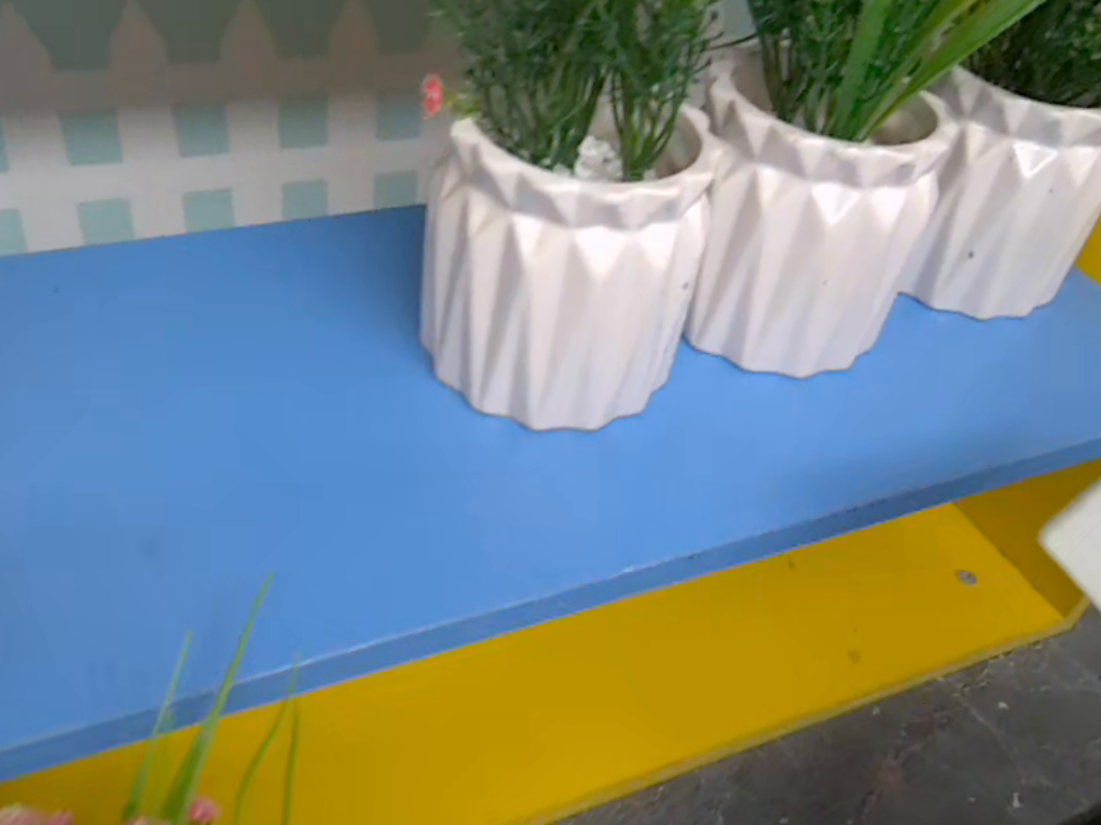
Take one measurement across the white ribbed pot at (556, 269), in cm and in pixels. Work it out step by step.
Physical size ≈ 8.4 cm
Opposite edges: (424, 253), (695, 274)
Apparent size = √((695 − 424)² + (274 − 253)²) = 272 px
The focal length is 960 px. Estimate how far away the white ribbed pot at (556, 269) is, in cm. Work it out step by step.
Depth = focal length × physical size ÷ apparent size = 960 × 8.4 ÷ 272 = 29.6 cm
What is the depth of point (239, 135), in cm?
56.3
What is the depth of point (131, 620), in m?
0.25
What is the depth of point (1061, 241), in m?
0.37
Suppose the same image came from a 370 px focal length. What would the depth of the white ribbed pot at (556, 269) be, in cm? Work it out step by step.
Depth = focal length × physical size ÷ apparent size = 370 × 8.4 ÷ 272 = 11.4 cm
